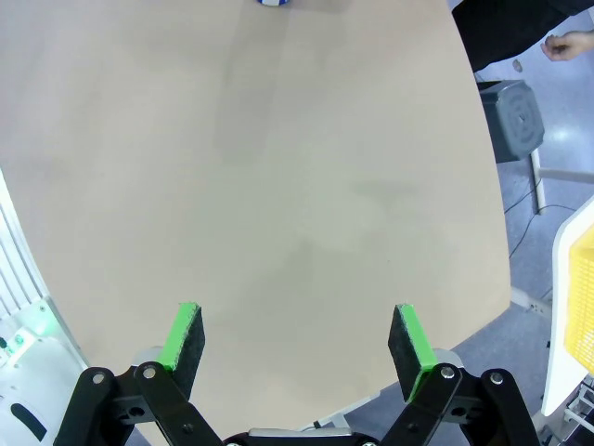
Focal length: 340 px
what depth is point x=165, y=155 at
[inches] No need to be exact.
12 inches
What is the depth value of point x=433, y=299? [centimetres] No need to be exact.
43 centimetres
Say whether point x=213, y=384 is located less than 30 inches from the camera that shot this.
Yep
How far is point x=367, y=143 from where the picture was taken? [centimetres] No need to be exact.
37 centimetres
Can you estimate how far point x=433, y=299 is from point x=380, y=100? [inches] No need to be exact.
11 inches
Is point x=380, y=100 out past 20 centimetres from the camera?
Yep
